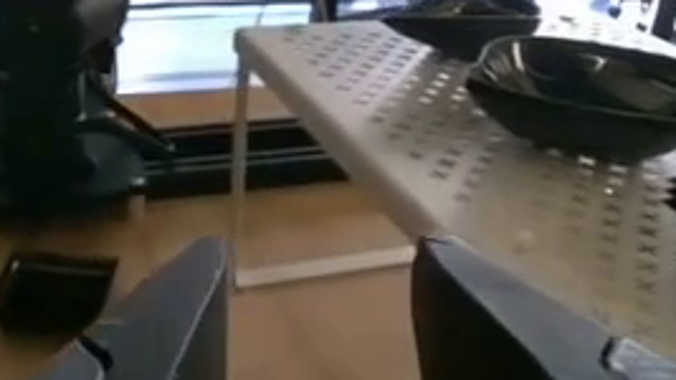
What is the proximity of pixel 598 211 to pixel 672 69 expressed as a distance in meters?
0.086

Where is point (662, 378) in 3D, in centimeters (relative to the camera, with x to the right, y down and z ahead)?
(2.6, 1.5, 7.1)

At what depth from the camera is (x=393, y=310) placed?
1.571 ft

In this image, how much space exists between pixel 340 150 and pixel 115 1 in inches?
9.59

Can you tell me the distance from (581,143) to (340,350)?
195 mm

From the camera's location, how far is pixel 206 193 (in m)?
0.568

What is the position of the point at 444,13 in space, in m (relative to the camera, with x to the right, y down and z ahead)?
(0.050, -0.084, 0.391)

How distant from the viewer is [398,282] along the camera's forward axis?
1.656ft

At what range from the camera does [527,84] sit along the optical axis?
31.8 cm

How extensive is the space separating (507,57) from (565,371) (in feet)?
0.883

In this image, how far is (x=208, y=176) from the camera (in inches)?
22.29

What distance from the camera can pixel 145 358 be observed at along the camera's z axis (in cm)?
7.0

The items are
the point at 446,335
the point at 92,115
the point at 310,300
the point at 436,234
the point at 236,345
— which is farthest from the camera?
the point at 92,115

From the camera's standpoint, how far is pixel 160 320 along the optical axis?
0.254ft

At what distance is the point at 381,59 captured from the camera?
1.266ft

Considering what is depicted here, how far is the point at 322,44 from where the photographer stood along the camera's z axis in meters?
0.401

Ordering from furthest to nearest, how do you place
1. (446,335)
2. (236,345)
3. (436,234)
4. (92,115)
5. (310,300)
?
(92,115)
(310,300)
(236,345)
(436,234)
(446,335)

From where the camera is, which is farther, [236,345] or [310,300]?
[310,300]

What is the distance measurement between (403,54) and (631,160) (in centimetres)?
12.8

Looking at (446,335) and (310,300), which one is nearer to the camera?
(446,335)

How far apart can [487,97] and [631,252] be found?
0.078m

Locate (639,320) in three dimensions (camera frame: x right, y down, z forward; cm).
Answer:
(7.8, 3.4, 22.8)

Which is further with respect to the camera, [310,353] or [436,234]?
[310,353]
